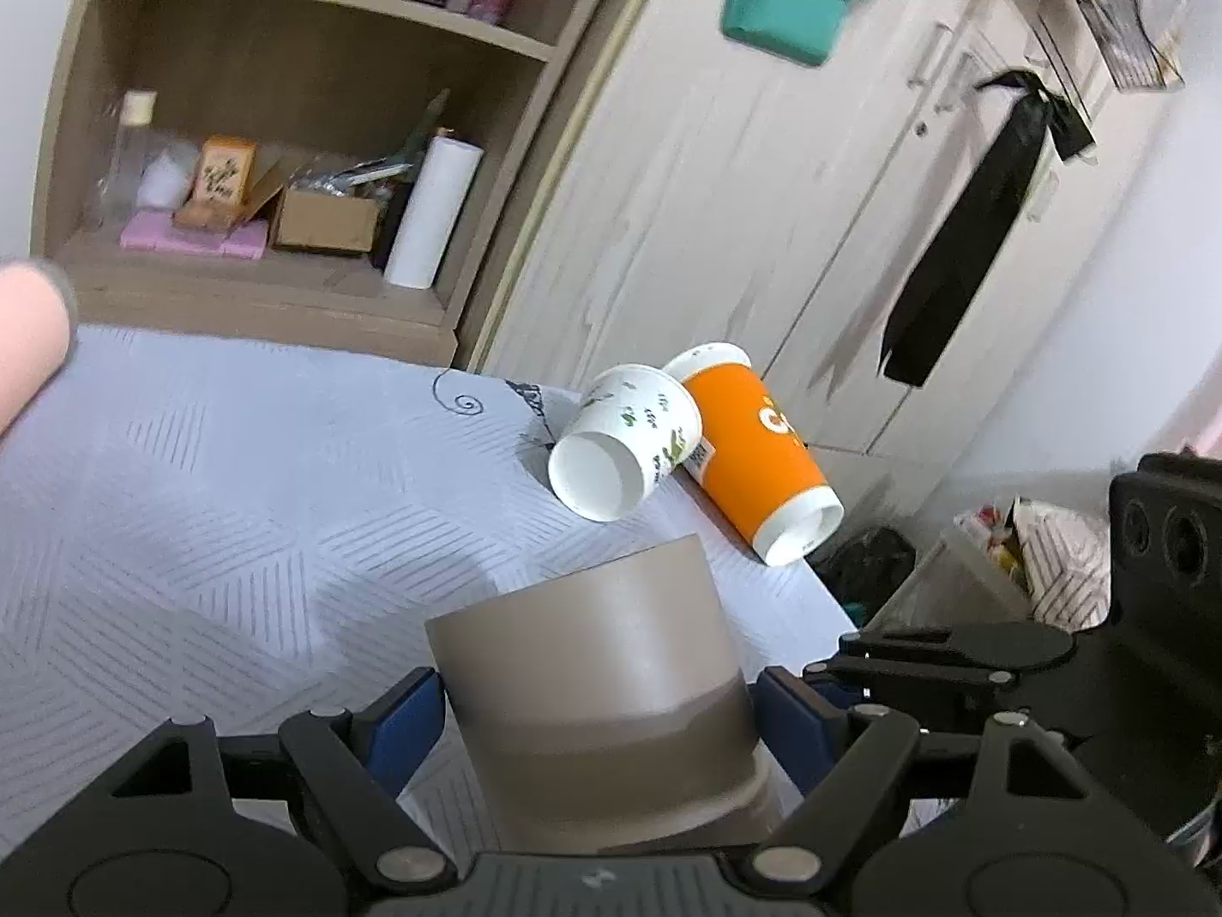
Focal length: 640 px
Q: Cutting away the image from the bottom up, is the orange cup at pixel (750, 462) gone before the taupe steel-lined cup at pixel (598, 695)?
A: no
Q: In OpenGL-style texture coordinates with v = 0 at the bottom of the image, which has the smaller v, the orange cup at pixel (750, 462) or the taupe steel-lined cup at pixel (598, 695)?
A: the taupe steel-lined cup
